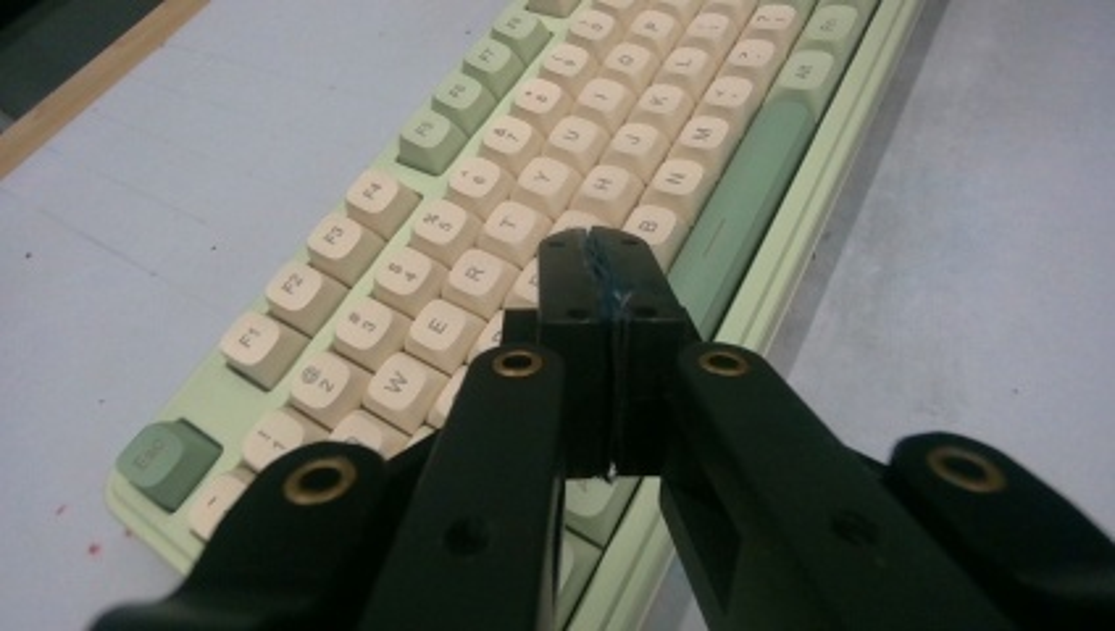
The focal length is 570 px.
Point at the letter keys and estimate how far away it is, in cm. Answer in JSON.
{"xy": [524, 198], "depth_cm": 17.4}
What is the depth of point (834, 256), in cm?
17.6
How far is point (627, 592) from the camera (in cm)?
12.3
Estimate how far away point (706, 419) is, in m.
0.070
